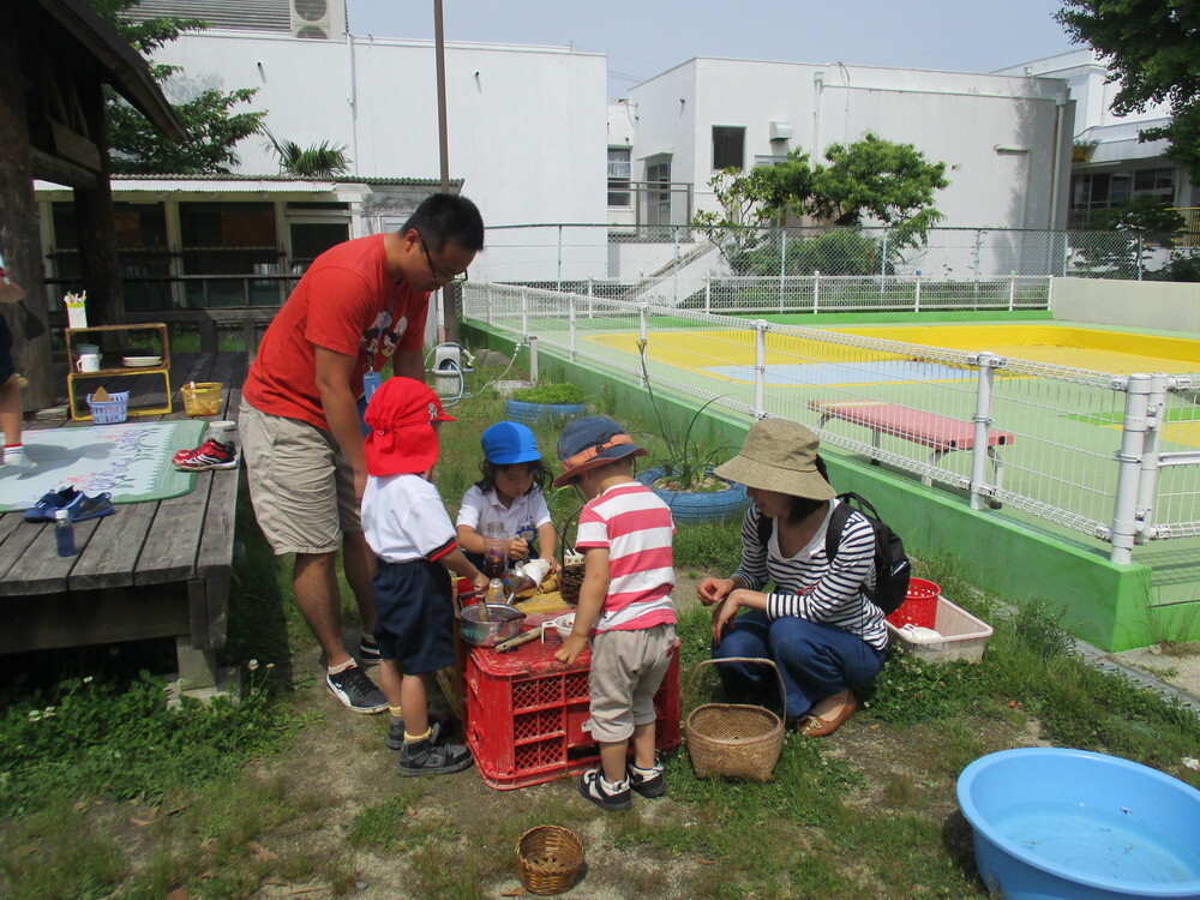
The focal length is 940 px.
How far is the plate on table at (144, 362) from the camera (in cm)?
650.8
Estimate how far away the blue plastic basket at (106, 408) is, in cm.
590.6
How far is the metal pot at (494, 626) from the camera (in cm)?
308.8
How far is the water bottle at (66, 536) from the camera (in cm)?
334.2
